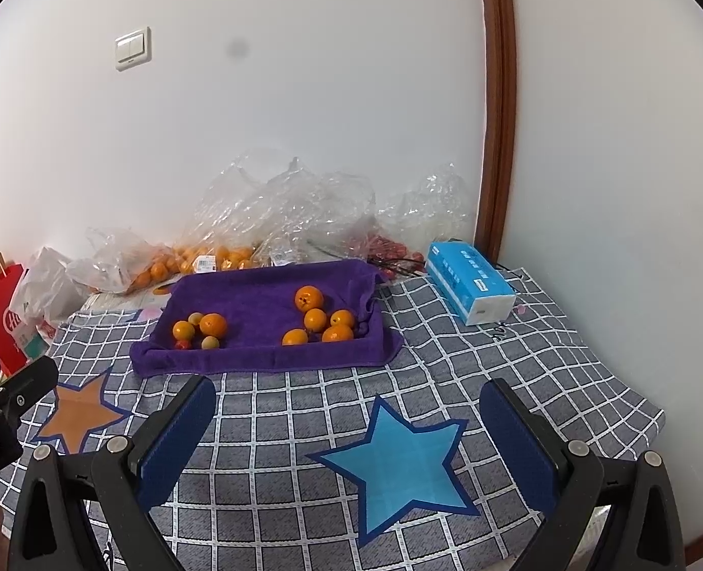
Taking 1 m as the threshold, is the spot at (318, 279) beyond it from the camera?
No.
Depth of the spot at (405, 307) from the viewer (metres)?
0.488
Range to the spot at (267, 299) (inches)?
20.0
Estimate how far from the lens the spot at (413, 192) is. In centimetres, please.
66.9
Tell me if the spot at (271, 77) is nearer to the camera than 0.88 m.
Yes.
